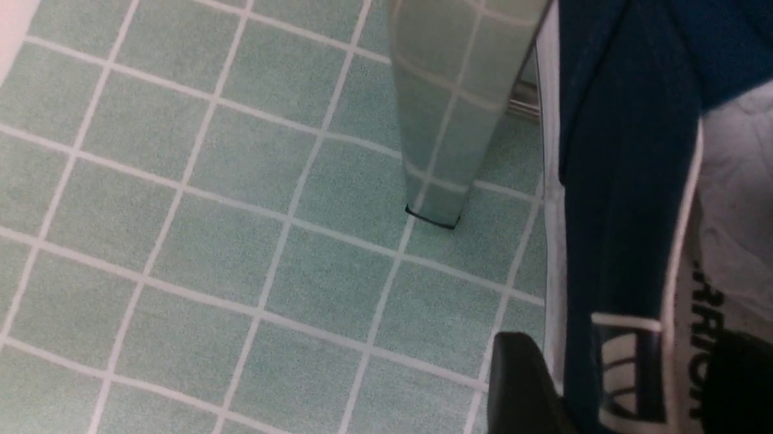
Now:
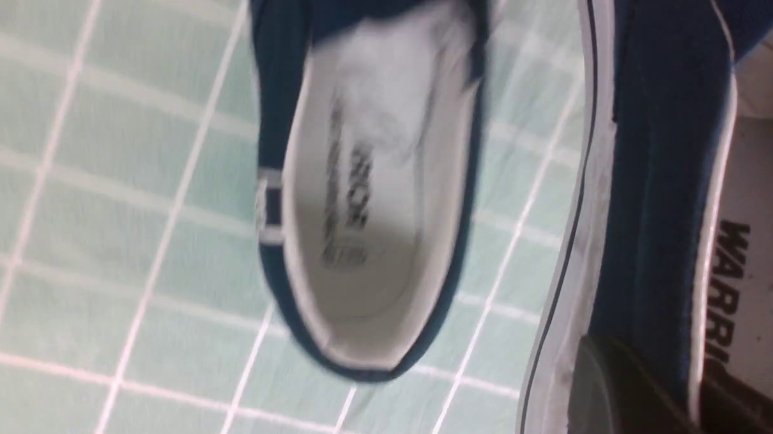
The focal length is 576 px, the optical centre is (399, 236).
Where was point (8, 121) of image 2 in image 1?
out of view
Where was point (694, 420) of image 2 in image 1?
on the gripper
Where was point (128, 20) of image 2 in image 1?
out of view
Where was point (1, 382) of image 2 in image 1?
out of view
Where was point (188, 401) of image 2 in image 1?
out of view
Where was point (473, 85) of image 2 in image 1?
out of view
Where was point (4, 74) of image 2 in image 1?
out of view
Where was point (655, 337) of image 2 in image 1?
on the gripper
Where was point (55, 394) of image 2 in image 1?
out of view
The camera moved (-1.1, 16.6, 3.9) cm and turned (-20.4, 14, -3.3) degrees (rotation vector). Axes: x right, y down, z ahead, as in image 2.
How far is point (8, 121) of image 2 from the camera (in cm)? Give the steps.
Match in image 1: out of view, so can't triangulate
Estimated depth ~ 20.7 cm
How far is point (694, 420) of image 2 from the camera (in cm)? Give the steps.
Match in image 1: it moves with the camera, so can't triangulate
Estimated depth ~ 8.9 cm
